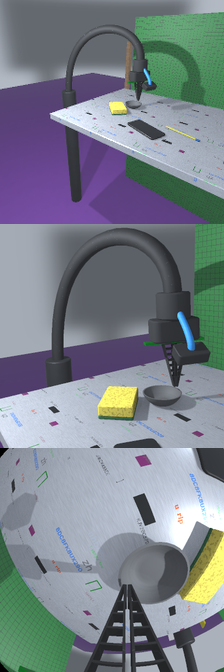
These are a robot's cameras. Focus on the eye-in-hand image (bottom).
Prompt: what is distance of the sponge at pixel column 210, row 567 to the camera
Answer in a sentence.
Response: Along the camera's viewing axis, the sponge at pixel column 210, row 567 is 8.2 cm out.

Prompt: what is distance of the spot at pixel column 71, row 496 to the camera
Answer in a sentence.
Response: Along the camera's viewing axis, the spot at pixel column 71, row 496 is 10.4 cm out.

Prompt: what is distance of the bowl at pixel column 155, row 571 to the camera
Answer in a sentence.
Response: Along the camera's viewing axis, the bowl at pixel column 155, row 571 is 12.5 cm out.

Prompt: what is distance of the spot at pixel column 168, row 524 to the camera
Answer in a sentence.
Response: Along the camera's viewing axis, the spot at pixel column 168, row 524 is 10.0 cm out.

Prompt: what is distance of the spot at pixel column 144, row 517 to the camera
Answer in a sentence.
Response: Along the camera's viewing axis, the spot at pixel column 144, row 517 is 10.3 cm out.

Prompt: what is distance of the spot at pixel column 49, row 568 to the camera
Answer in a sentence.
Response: Along the camera's viewing axis, the spot at pixel column 49, row 568 is 15.8 cm out.

